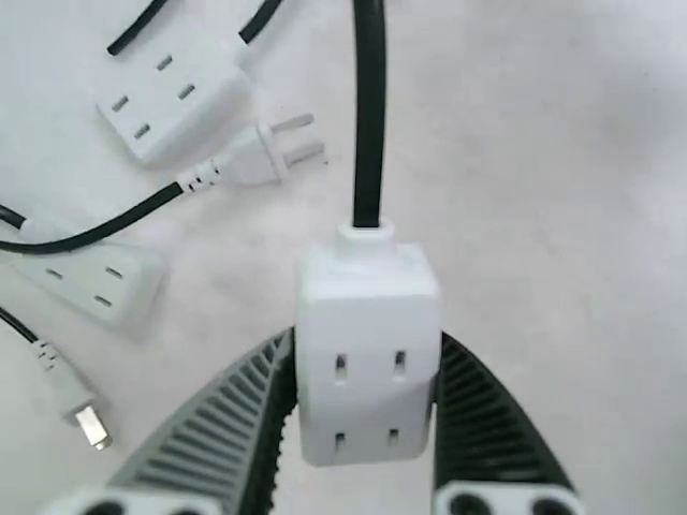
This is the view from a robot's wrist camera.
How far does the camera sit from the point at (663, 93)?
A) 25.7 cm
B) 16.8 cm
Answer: B
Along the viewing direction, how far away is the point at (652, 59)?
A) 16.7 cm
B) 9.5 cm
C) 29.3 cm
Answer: A
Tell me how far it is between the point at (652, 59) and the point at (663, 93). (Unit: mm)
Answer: 13 mm.
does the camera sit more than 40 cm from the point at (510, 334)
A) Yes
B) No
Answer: B
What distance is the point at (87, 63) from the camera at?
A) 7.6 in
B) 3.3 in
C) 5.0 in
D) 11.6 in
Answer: A
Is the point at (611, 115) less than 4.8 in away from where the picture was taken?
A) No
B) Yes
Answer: A
